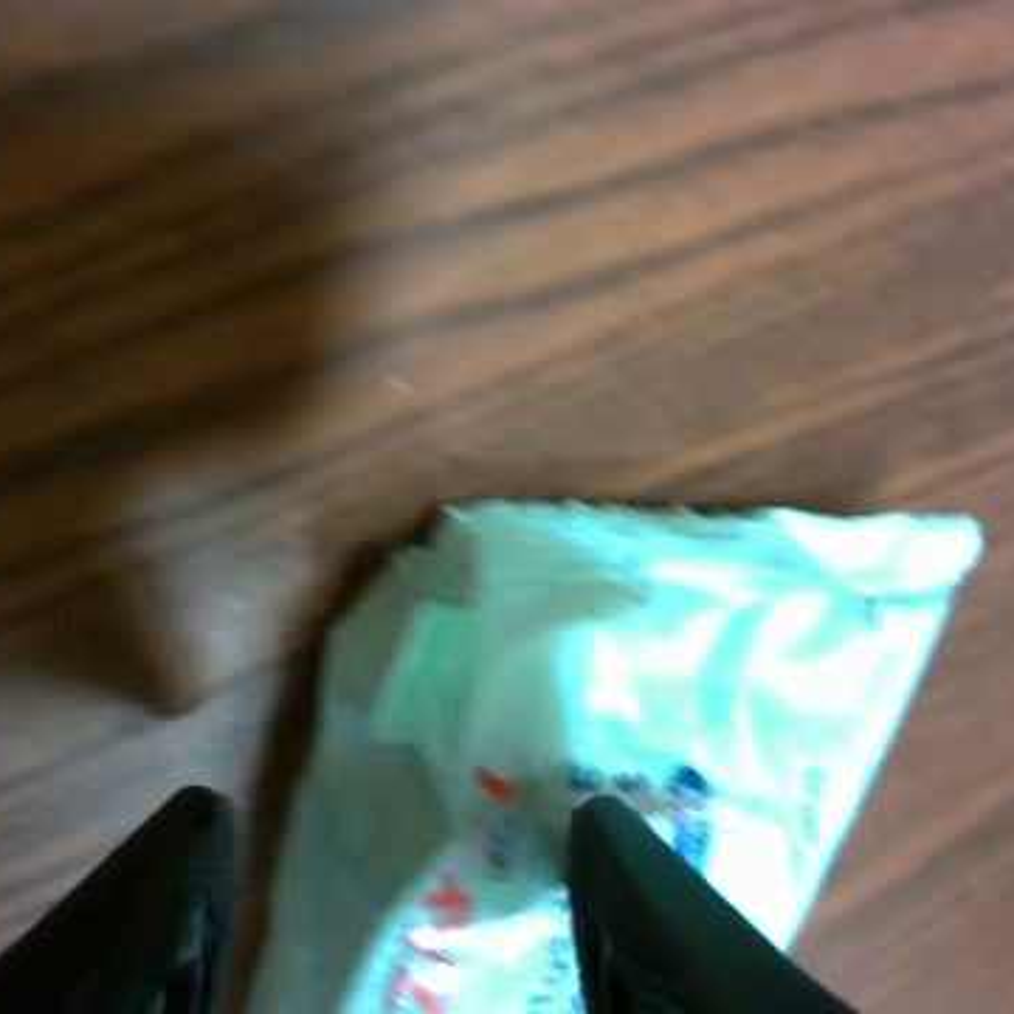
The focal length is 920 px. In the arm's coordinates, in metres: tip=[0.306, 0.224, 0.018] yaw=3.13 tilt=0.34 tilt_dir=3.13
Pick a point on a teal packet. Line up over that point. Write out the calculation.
Teal packet: at (654, 657)
Spot straight below the gripper: (402, 835)
Error right in the picture ≈ 0.030 m
Error up in the picture ≈ 0.015 m
Picture right, in the arm's axes = (cos(yaw), sin(yaw)) = (cos(3.13), sin(3.13)) = (-1.000, 0.012)
Picture up, in the arm's axes = (-sin(yaw), cos(yaw)) = (-0.012, -1.000)
Move = error right * picture right + error up * picture up = 0.030 * (-1.000, 0.012) + 0.015 * (-0.012, -1.000) = (-0.030, -0.015) m
Target = tip + move = (0.306, 0.224) + (-0.030, -0.015) = (0.276, 0.209) m
Distance to move = sqrt((-0.030)^2 + (-0.015)^2) = 0.034 m
Lined up to begin with (within 0.02 m)? 0.034 >= 0.02, so no
